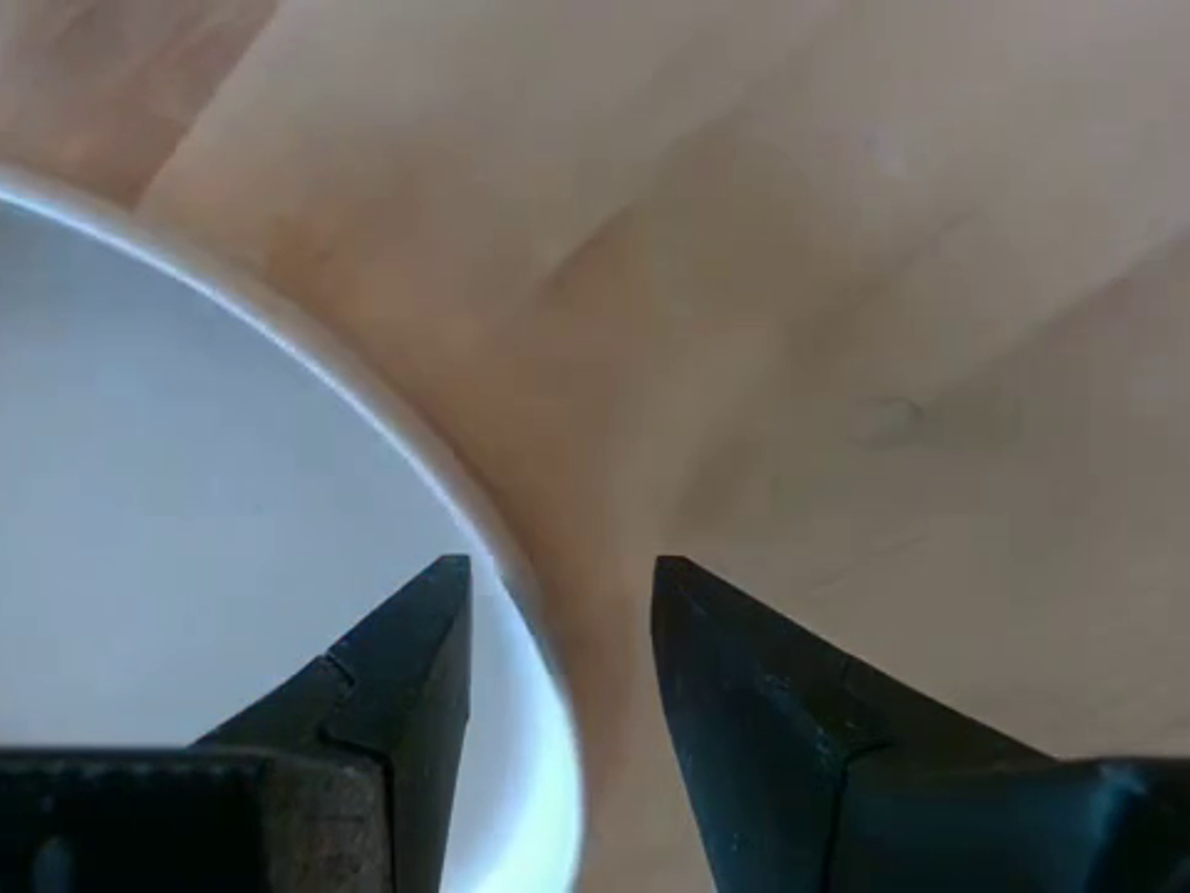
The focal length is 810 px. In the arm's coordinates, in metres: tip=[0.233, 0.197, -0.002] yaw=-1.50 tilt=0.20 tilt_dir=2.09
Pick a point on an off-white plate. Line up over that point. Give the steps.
Off-white plate: pixel (73, 487)
Spot straight below the gripper: (579, 552)
Gap right in the image ≈ -0.080 m
Gap up in the image ≈ 0.007 m
Image right, in the arm's axes = (cos(yaw), sin(yaw)) = (cos(-1.50), sin(-1.50)) = (0.071, -0.997)
Image up, in the arm's axes = (-sin(yaw), cos(yaw)) = (0.997, 0.071)
Move = gap right × image right + gap up × image up = -0.080 × (0.071, -0.997) + 0.007 × (0.997, 0.071) = (0.001, 0.080) m
Goal = tip + move = (0.233, 0.197) + (0.001, 0.080) = (0.234, 0.277) m
Distance to move = √(0.001² + 0.080²) = 0.080 m
Lined up before the move (within 0.02 m)? 0.080 ≥ 0.02, so no
